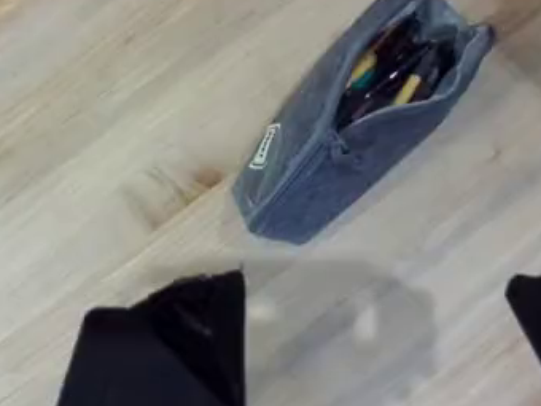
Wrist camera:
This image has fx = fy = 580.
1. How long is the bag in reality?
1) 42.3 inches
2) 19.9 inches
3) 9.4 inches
3
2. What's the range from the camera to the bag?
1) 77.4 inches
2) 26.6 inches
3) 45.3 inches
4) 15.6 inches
4
